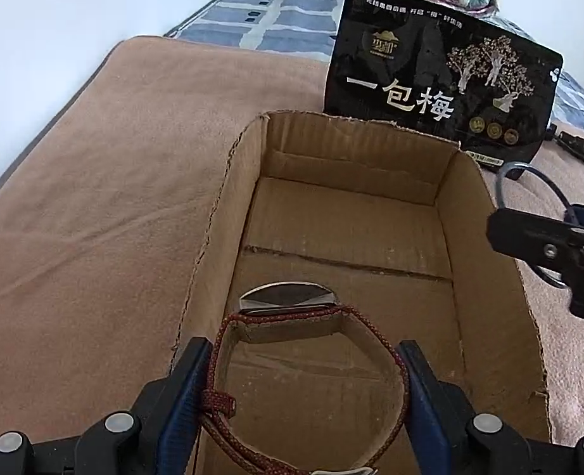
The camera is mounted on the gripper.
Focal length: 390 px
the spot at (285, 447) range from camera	18.0 cm
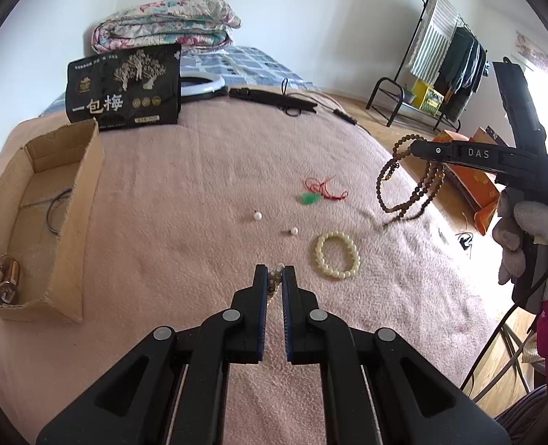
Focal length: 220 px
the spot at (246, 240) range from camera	23.2 cm
